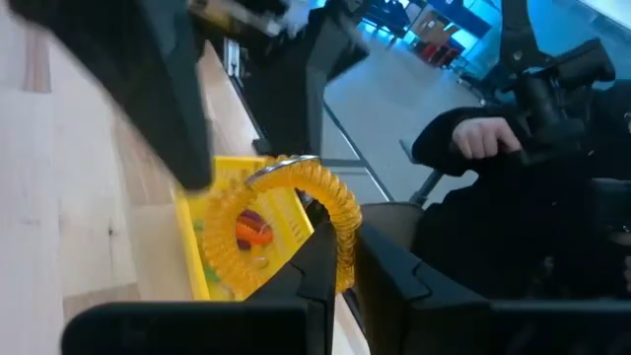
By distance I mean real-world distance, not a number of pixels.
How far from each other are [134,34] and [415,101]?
4196mm

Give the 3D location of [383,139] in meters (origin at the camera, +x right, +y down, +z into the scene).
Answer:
(0.558, -0.352, 2.731)

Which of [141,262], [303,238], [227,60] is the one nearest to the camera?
[141,262]

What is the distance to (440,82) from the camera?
5126 mm

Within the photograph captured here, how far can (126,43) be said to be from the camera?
91mm

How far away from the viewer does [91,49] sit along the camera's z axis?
0.318 ft

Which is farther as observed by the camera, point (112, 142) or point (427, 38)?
point (427, 38)

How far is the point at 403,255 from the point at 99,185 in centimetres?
30.4

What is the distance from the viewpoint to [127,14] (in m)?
0.088

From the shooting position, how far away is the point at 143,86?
0.092 metres

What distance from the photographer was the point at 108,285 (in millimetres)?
238

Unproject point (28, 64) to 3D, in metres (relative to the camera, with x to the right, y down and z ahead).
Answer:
(-0.313, -0.125, 0.341)

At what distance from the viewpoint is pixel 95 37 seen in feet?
0.312

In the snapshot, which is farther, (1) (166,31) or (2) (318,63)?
(2) (318,63)

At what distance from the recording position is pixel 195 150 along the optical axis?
0.299 ft

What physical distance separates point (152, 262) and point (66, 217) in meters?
0.077

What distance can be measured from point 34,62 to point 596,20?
5056mm
